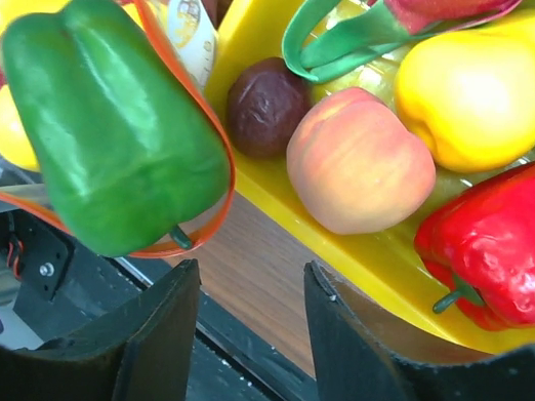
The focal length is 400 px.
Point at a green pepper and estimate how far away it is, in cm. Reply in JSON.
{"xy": [132, 156], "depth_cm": 13.1}
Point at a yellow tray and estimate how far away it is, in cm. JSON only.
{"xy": [380, 262], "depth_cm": 23.1}
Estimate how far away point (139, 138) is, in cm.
13.1
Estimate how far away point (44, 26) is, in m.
0.124
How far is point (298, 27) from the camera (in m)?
0.235
